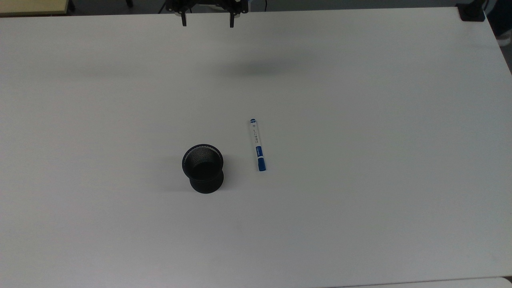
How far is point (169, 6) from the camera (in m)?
0.651
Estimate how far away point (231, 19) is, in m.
0.693
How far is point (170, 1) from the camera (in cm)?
63.9
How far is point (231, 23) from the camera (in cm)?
70.5
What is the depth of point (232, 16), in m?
0.685
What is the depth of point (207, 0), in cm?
64.2
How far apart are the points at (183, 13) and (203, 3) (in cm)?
4.4
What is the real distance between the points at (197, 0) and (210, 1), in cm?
2.7
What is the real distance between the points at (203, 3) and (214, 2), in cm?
2.4
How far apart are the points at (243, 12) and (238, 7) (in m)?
0.013
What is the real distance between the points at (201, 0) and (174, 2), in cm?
6.3
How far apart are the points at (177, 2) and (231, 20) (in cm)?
10.6
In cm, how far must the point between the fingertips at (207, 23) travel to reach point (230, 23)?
4.7
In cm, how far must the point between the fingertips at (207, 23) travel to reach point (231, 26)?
4.8
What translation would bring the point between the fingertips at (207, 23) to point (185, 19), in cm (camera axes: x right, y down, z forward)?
-4.1, 0.2, -2.6
